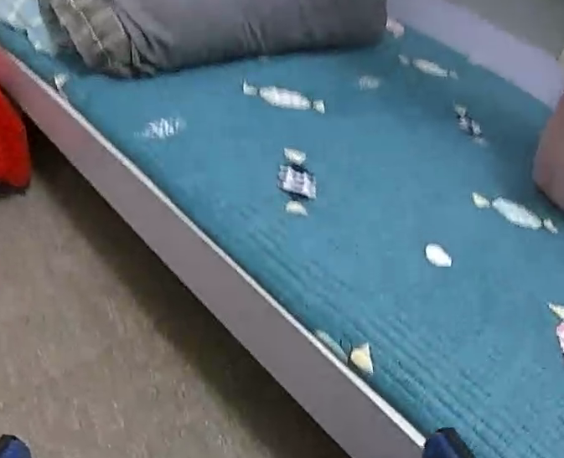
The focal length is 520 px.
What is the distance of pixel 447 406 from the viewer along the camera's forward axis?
543mm

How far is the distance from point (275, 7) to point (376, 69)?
1.058 feet

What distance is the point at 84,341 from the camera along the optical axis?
1.005m

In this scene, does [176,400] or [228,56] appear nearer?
[176,400]

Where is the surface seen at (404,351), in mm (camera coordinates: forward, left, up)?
(593, -148, -142)

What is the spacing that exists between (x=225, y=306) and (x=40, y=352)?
1.591 ft

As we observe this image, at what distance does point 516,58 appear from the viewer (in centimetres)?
142.3

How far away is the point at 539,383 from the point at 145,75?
902 mm

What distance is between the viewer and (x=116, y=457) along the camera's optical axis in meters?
0.830

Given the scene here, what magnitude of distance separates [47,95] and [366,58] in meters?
0.807

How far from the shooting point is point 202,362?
3.357 ft

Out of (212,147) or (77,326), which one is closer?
(212,147)

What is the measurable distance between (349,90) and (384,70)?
20.8 centimetres

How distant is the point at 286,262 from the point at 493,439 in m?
0.343

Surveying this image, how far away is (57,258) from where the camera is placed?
116.1 centimetres

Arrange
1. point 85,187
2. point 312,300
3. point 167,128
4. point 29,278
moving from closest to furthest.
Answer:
point 312,300 < point 167,128 < point 29,278 < point 85,187

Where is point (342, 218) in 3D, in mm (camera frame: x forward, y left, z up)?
(768, -90, 16)

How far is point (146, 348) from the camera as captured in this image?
3.354ft

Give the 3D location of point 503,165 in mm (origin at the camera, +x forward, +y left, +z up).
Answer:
(1022, -470, 145)

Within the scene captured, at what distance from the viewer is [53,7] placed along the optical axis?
969 millimetres

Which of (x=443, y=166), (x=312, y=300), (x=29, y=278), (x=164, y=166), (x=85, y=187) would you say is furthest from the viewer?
(x=85, y=187)

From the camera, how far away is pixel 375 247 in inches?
28.85

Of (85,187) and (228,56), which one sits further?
(85,187)
